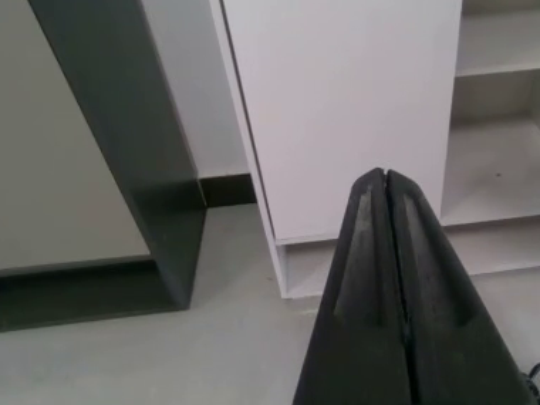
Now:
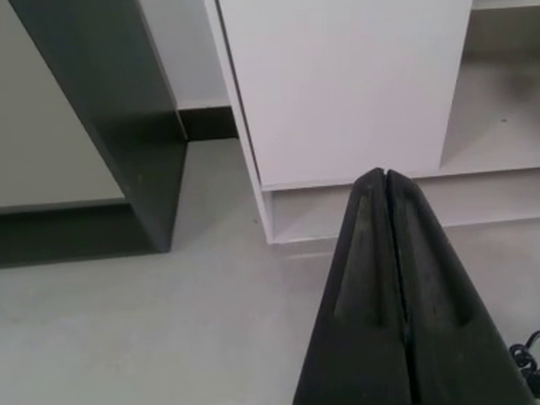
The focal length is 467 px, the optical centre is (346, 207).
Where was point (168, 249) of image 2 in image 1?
[187, 306]
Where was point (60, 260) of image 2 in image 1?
[86, 319]
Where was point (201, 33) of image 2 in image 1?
[221, 109]
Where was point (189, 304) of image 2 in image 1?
[207, 358]
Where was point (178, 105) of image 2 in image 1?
[199, 174]
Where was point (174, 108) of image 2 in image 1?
[195, 177]
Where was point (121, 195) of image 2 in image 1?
[147, 251]
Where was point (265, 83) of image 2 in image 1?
[278, 144]
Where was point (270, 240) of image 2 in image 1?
[284, 295]
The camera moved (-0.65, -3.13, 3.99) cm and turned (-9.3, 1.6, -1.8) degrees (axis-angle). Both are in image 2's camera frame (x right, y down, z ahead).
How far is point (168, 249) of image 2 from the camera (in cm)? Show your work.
In image 1: (187, 306)
Lens distortion: small
With the camera's turn undone = (187, 306) rotated by (9.3, -1.6, 1.8) degrees = (174, 224)
Shift in y = 224 - 249 = -25 px
Pixels from centre = 224 - 207 = 17 px
Depth = (focal length * move down - pixels from centre * move ahead) / shift = (467 * (-3.13) - 17 * 3.99) / (-25) = (-1461.71 - 67.83) / (-25) = -1529.54 / (-25) = 61.2 cm
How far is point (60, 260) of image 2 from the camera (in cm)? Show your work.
In image 1: (86, 319)
Lens distortion: small
With the camera's turn undone = (86, 319) rotated by (9.3, -1.6, 1.8) degrees = (73, 234)
Shift in y = 234 - 260 = -26 px
Pixels from centre = 234 - 207 = 27 px
Depth = (focal length * move down - pixels from centre * move ahead) / shift = (467 * (-3.13) - 27 * 3.99) / (-26) = (-1461.71 - 107.73) / (-26) = -1569.44 / (-26) = 60.4 cm
